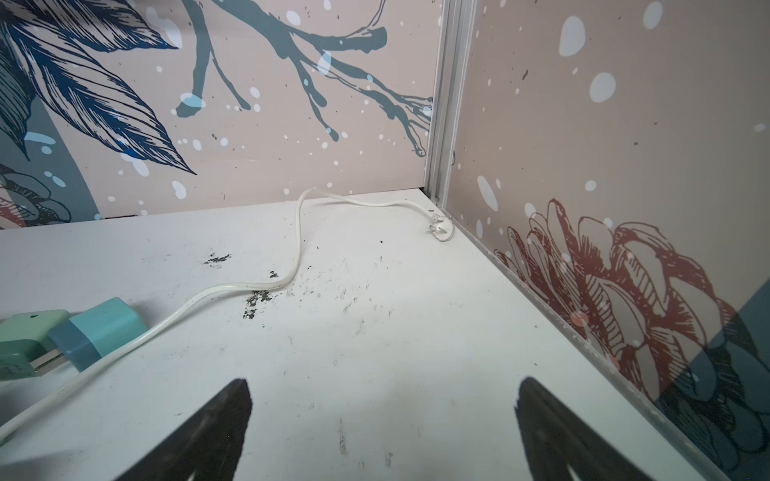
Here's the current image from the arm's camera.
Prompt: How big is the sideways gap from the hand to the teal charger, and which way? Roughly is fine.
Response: left 22cm

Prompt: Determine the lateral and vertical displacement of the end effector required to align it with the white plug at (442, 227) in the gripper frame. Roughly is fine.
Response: right 9cm, down 8cm

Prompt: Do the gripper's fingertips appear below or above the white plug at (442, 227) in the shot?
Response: below

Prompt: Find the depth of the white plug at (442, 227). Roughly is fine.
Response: ~40cm

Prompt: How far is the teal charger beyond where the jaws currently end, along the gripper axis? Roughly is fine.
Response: ~11cm

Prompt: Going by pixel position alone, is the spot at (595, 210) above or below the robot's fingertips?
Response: above

